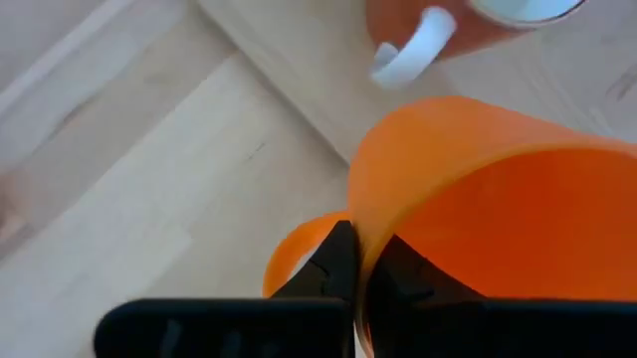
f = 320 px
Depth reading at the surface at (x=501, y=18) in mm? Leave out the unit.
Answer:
147
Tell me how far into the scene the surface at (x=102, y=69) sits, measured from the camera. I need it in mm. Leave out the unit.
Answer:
264
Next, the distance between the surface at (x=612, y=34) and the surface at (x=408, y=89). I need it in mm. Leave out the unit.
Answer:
265
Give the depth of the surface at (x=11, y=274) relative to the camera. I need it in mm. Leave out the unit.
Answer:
267
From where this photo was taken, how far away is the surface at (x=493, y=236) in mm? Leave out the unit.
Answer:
146
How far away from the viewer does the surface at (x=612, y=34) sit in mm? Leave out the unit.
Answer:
342
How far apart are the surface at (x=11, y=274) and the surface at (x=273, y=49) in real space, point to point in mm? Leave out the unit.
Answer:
286
